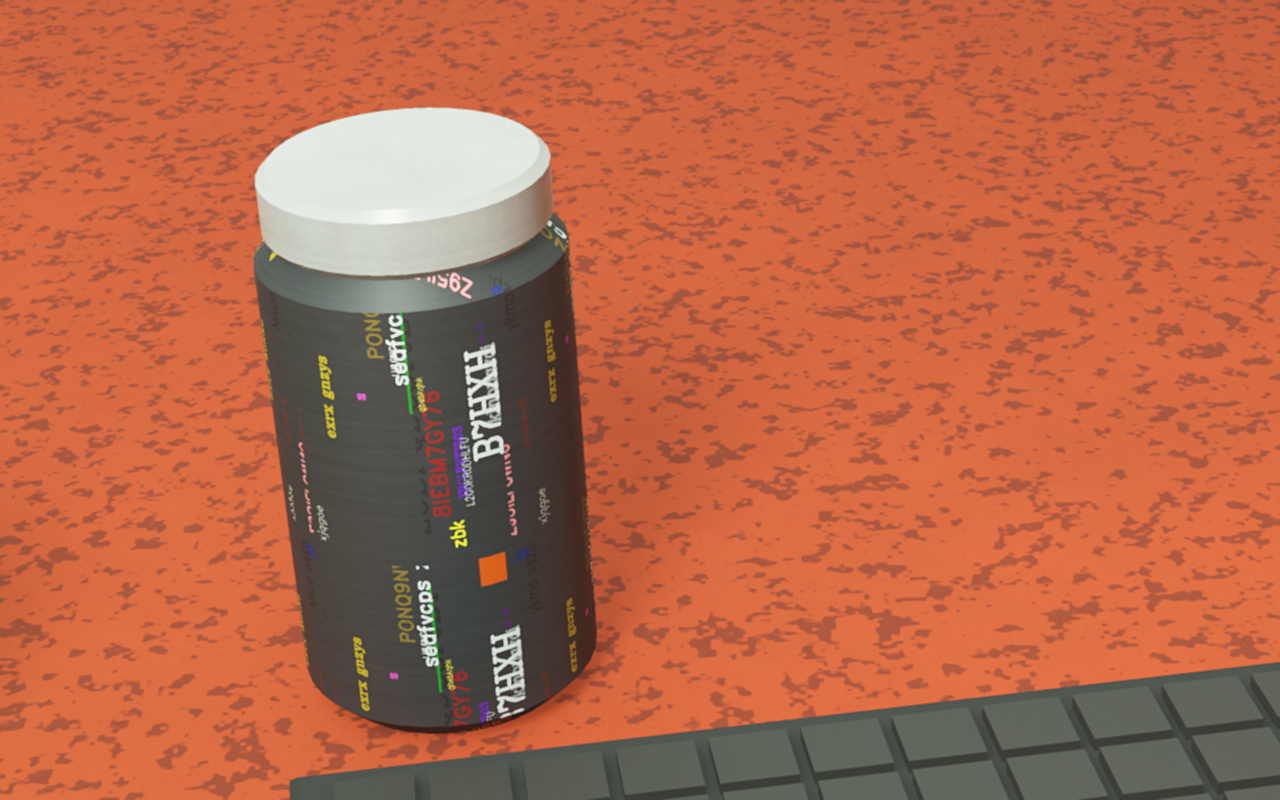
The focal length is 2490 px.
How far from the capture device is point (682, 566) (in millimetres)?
601

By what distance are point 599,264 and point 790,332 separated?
3.07 inches

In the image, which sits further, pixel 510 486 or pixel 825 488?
pixel 825 488

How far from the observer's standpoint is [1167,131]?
0.838m

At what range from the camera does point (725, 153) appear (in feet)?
2.760

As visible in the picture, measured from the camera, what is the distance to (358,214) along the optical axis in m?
0.486

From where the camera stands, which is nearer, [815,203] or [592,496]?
[592,496]

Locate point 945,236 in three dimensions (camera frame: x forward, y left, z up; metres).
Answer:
(0.769, -0.094, 0.051)

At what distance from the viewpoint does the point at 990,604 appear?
57.8 centimetres

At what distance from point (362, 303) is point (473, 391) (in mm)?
29

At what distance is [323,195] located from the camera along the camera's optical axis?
494 millimetres

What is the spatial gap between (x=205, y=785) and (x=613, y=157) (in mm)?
363

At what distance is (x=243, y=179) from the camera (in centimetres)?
84.3

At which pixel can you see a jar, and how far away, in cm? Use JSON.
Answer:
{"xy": [427, 415], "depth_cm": 50.1}

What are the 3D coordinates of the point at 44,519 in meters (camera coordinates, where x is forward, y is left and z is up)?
(0.638, 0.153, -0.031)

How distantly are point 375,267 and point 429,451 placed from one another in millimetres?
41

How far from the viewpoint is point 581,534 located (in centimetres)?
54.0

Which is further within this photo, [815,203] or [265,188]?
[815,203]
